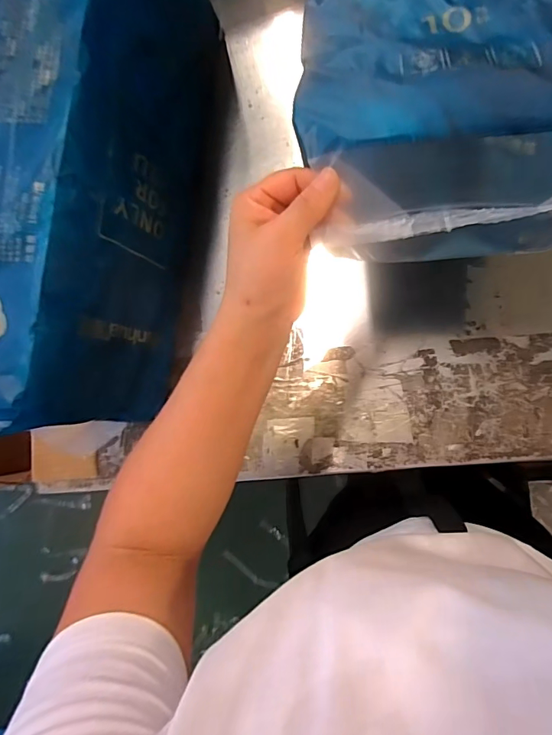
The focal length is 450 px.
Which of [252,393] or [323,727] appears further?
[252,393]

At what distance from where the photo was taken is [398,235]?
283 millimetres

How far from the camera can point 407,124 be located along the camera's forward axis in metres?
0.26

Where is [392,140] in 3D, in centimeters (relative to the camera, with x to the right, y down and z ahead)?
(7.2, -13.6, 26.2)

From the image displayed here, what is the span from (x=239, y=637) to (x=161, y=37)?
1.847 feet

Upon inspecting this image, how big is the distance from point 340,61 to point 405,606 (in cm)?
35.8

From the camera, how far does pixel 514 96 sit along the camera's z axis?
0.25 m

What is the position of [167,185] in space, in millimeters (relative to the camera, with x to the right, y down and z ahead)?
(-120, -214, 555)

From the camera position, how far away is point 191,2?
22.17 inches

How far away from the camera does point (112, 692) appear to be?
0.23m

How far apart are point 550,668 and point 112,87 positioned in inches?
22.08

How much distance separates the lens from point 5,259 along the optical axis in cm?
43.0

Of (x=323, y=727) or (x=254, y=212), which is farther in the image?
(x=254, y=212)

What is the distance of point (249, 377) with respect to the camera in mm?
324

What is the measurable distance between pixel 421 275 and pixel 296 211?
31.7cm

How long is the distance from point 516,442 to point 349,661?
1.233 ft

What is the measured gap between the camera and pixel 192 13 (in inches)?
22.15

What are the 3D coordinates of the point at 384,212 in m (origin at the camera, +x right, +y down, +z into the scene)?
(0.072, -0.100, 0.282)

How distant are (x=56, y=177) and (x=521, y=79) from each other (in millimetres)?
373

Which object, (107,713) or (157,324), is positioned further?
(157,324)

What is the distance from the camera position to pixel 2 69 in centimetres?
44.4

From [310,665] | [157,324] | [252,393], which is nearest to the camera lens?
[310,665]

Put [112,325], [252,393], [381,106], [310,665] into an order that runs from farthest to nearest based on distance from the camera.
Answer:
[112,325] > [252,393] > [381,106] > [310,665]
